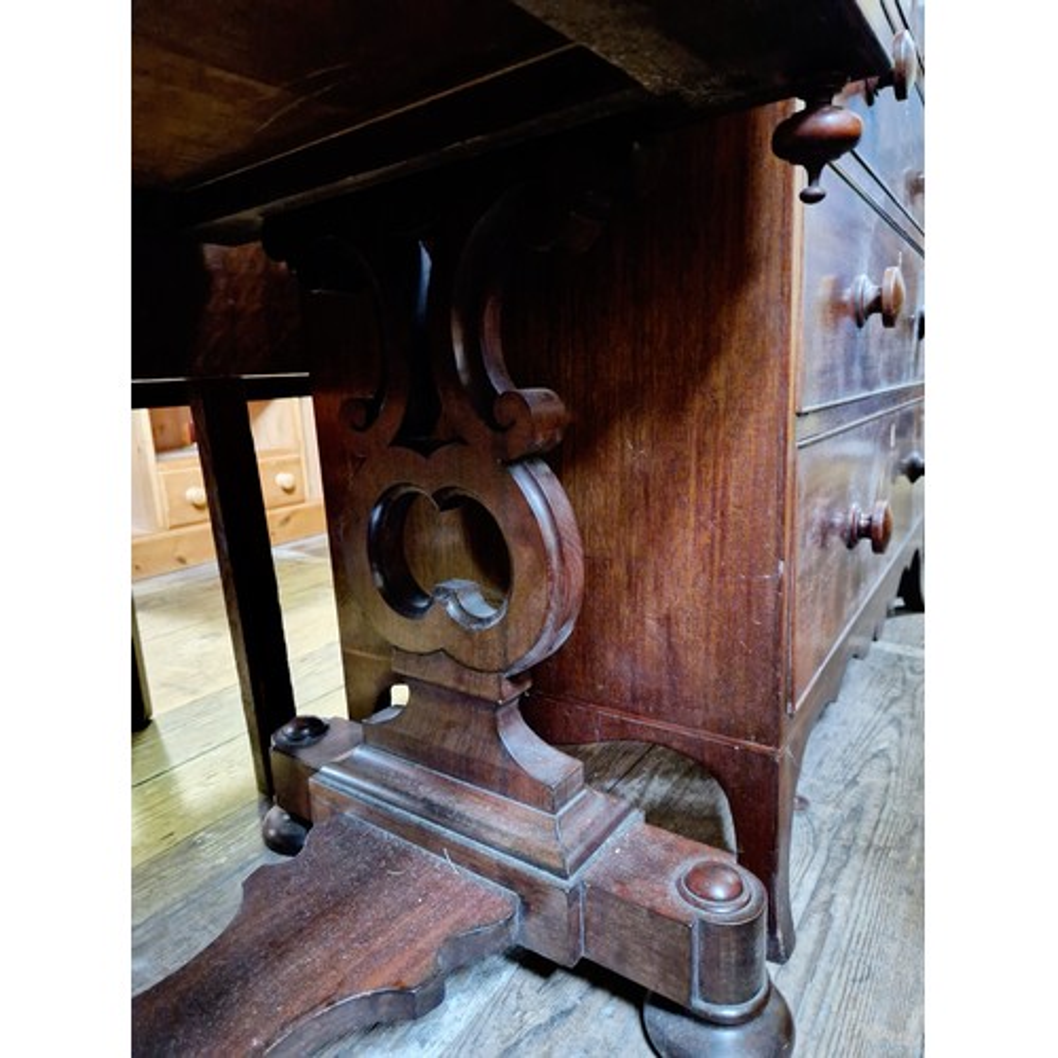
sensor-to-chest of drawers side panel at pixel 680,439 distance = 86.3 cm
depth reading for the chest of drawers at pixel 726,447 = 84.1 cm
distance camera to the carved scroll detail at pixel 441,434 = 85.8 cm
the surface at 420,348 distance to camera = 87.6 cm
the surface at 168,862 distance from viewpoint = 104.6 cm
